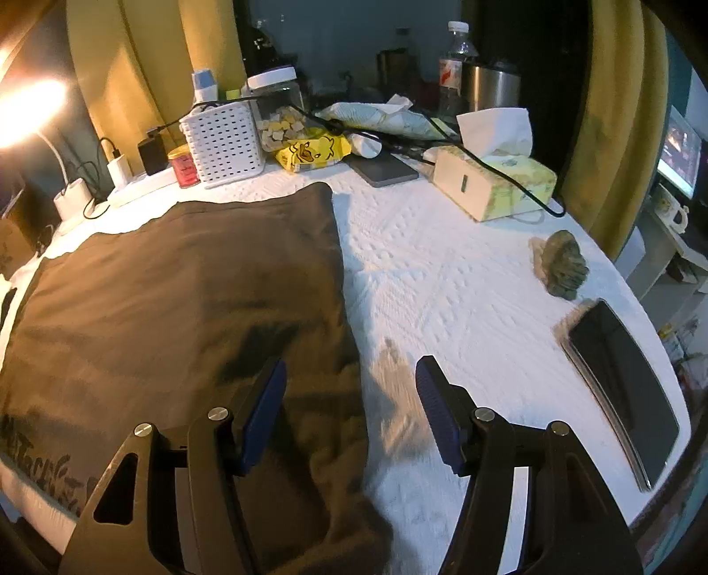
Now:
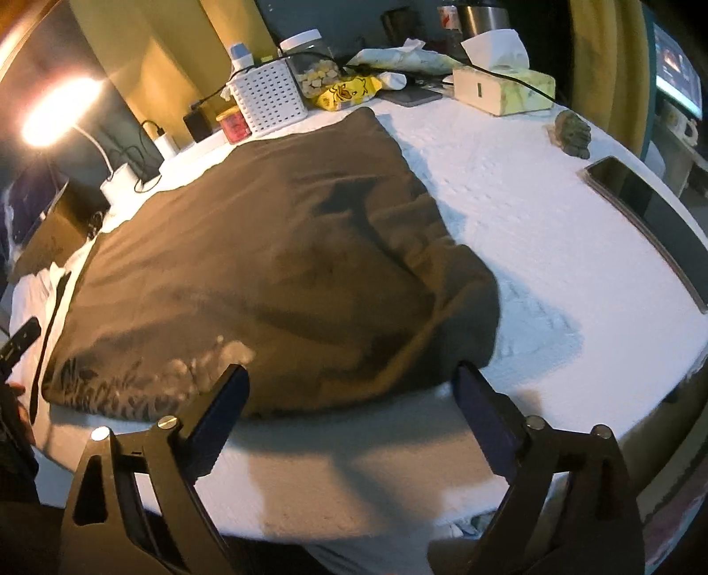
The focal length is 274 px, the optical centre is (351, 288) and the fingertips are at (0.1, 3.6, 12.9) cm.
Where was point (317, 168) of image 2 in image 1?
[238, 286]
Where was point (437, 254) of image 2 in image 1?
[339, 483]
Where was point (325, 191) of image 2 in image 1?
[238, 338]
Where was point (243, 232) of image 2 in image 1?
[151, 359]
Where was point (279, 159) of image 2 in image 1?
[204, 252]
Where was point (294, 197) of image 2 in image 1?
[204, 333]
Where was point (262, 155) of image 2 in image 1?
[191, 235]
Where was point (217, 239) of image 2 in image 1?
[129, 351]
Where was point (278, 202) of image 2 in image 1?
[187, 336]
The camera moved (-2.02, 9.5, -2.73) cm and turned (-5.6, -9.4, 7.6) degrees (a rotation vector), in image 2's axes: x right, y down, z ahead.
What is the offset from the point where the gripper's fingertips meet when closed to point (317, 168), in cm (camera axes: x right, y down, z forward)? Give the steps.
Same point in image 1: (238, 286)
Lens distortion: too large to triangulate
Depth by eye ~ 22.5 cm
Right of the camera ~ -3.0 cm
Down from the camera ~ -10.7 cm
Offset = (right, down, depth) - fingertips = (-3.0, -10.7, 22.5) - (0.1, 3.6, 12.9) = (-3.1, -14.3, 9.6) cm
Would the fingertips close on that exact spot? no
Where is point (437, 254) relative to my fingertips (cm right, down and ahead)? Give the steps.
Same point in image 1: (339, 483)
Lens distortion: too large to triangulate
Depth by eye ~ 13.7 cm
Right of the camera ~ 4.5 cm
Down from the camera ~ -1.8 cm
Offset = (right, down, depth) - fingertips = (4.5, -1.8, 13.7) - (0.1, 3.6, 12.9) = (4.4, -5.4, 0.8) cm
Would the fingertips close on that exact spot? no
